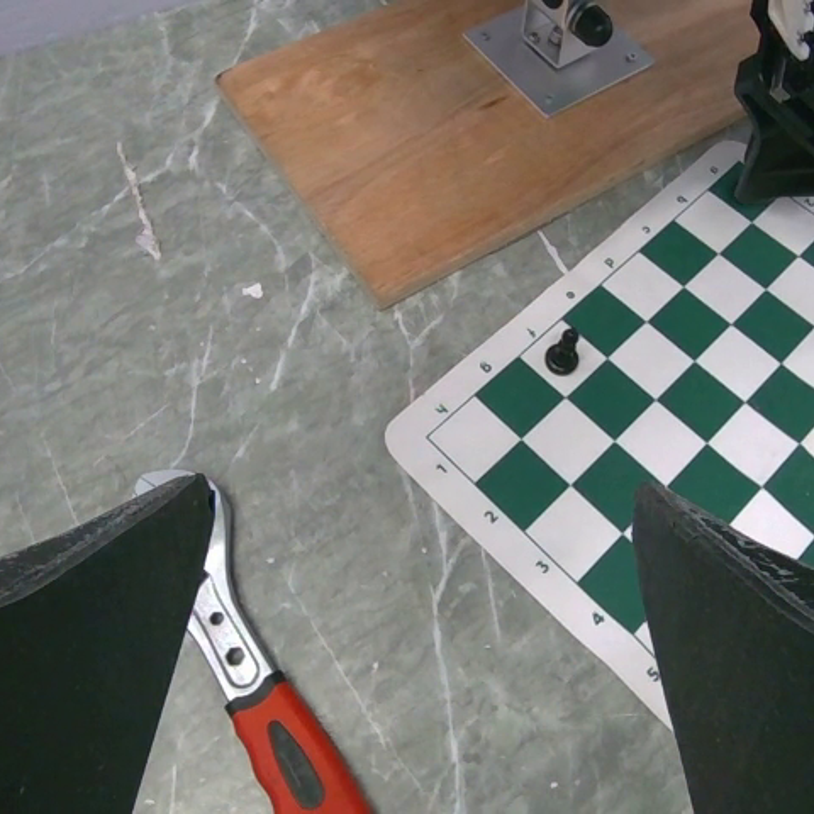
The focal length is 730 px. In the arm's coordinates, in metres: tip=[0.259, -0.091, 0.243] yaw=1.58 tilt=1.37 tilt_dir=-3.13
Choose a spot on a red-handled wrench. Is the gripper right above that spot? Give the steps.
Red-handled wrench: at (304, 775)
Where the gripper would land: (422, 667)
Error right in the image ~ -0.051 m
Error up in the image ~ -0.049 m
Image right, in the arm's axes = (cos(yaw), sin(yaw)) = (cos(1.58), sin(1.58)) = (-0.009, 1.000)
Image up, in the arm's axes = (-sin(yaw), cos(yaw)) = (-1.000, -0.009)
Move = error right * image right + error up * image up = -0.051 * (-0.009, 1.000) + (-0.049) * (-1.000, -0.009) = (0.049, -0.051) m
Goal = tip + move = (0.259, -0.091) + (0.049, -0.051) = (0.308, -0.142) m
Length of the move = sqrt(0.049**2 + (-0.051)**2) = 0.071 m
Lined up (within 0.02 m)? 0.071 >= 0.02, so no
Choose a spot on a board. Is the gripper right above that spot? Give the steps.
Board: at (797, 382)
Where the gripper would land: (422, 667)
Error right in the image ~ 0.215 m
Error up in the image ~ 0.162 m
Image right, in the arm's axes = (cos(yaw), sin(yaw)) = (cos(1.58), sin(1.58)) = (-0.009, 1.000)
Image up, in the arm's axes = (-sin(yaw), cos(yaw)) = (-1.000, -0.009)
Move = error right * image right + error up * image up = 0.215 * (-0.009, 1.000) + 0.162 * (-1.000, -0.009) = (-0.164, 0.214) m
Goal = tip + move = (0.259, -0.091) + (-0.164, 0.214) = (0.095, 0.123) m
Length of the move = sqrt((-0.164)**2 + 0.214**2) = 0.270 m
Lined up (within 0.02 m)? 0.270 >= 0.02, so no
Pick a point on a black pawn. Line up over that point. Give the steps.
Black pawn: at (563, 356)
Where the gripper would land: (422, 667)
Error right in the image ~ 0.077 m
Error up in the image ~ 0.170 m
Image right, in the arm's axes = (cos(yaw), sin(yaw)) = (cos(1.58), sin(1.58)) = (-0.009, 1.000)
Image up, in the arm's axes = (-sin(yaw), cos(yaw)) = (-1.000, -0.009)
Move = error right * image right + error up * image up = 0.077 * (-0.009, 1.000) + 0.170 * (-1.000, -0.009) = (-0.171, 0.075) m
Goal = tip + move = (0.259, -0.091) + (-0.171, 0.075) = (0.088, -0.016) m
Length of the move = sqrt((-0.171)**2 + 0.075**2) = 0.187 m
Lined up to begin with (within 0.02 m)? 0.187 >= 0.02, so no
